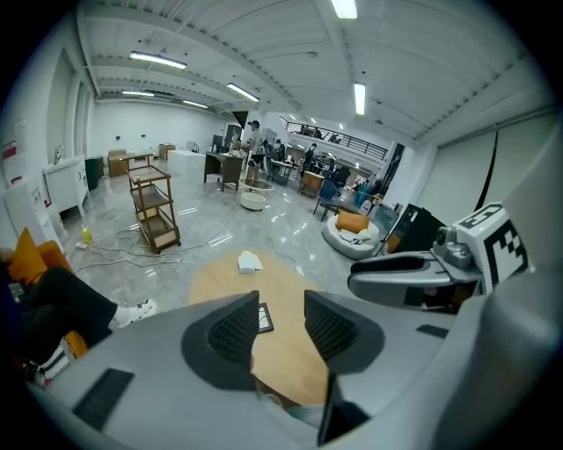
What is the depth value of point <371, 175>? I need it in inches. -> 225.0 inches
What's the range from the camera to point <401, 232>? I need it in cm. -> 109.4 centimeters
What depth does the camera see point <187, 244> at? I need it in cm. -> 118.1 centimeters
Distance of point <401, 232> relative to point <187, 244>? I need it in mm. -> 2193 millimeters
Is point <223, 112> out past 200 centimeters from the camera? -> yes
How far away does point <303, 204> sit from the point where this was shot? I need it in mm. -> 3296 millimeters
